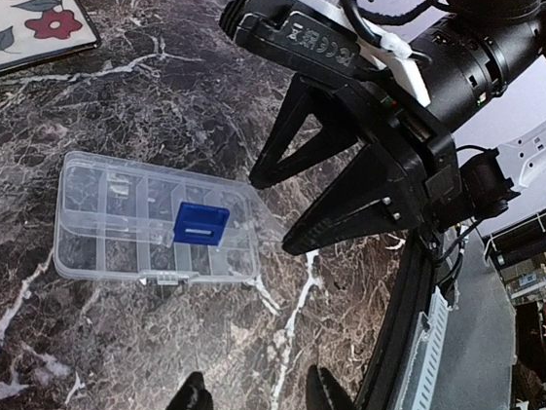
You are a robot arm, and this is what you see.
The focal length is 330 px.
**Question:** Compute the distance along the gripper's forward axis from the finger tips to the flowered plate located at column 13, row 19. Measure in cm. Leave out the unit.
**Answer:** 15.5

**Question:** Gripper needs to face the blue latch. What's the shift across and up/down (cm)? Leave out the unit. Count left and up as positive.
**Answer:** [2.7, 1.7]

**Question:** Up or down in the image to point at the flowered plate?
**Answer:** up

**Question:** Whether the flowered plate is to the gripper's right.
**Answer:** No.

